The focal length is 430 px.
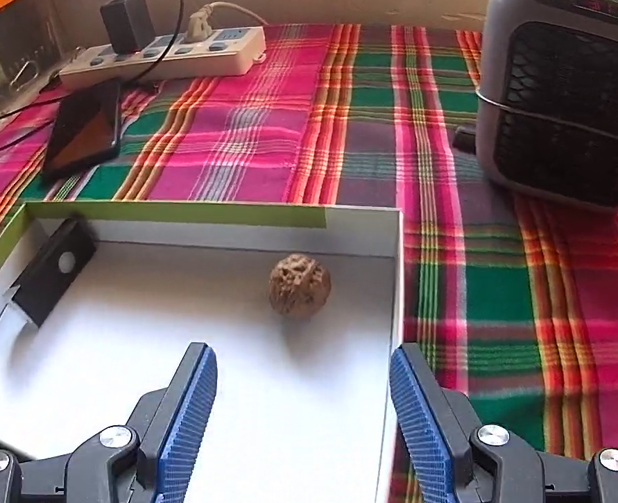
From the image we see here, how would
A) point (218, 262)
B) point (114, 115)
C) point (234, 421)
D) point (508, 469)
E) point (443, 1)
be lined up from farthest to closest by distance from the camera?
1. point (443, 1)
2. point (114, 115)
3. point (218, 262)
4. point (234, 421)
5. point (508, 469)

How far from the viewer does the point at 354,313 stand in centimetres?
20.3

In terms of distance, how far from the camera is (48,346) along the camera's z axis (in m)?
0.205

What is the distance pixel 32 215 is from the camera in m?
0.247

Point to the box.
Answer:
[388, 447]

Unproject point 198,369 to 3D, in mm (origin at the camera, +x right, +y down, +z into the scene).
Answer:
(-28, 30, 102)

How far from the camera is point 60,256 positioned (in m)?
0.222

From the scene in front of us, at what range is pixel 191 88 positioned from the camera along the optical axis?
384 millimetres

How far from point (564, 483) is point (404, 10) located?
0.534 metres

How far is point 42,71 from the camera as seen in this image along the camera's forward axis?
51.4cm

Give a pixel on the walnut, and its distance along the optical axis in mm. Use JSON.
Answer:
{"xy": [298, 285], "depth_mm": 190}

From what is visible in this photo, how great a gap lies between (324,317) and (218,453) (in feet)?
0.266

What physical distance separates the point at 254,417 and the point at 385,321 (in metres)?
0.075

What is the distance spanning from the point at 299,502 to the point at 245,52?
386 millimetres

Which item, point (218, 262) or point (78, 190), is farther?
point (78, 190)

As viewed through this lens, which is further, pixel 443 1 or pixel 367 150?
pixel 443 1

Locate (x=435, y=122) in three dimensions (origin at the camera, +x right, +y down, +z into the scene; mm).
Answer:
(98, -99, 309)

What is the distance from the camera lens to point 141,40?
1.362 feet

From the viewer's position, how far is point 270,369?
0.189 m
